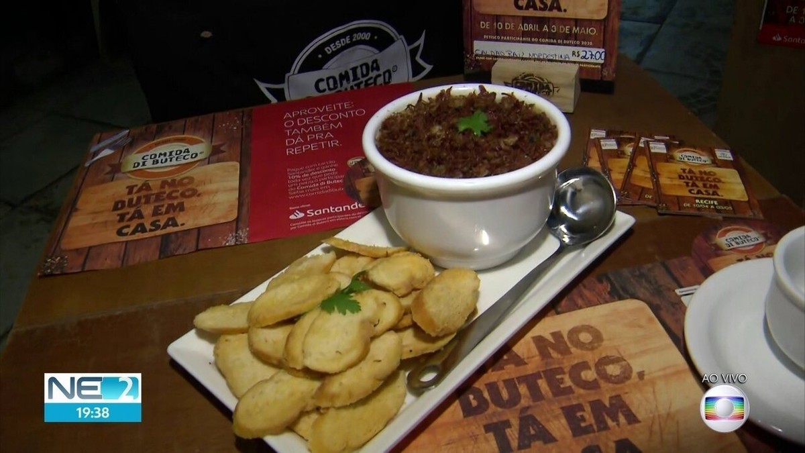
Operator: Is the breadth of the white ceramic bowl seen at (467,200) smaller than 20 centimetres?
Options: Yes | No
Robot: Yes
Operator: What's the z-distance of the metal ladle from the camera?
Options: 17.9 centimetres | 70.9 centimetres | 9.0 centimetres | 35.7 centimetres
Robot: 70.9 centimetres
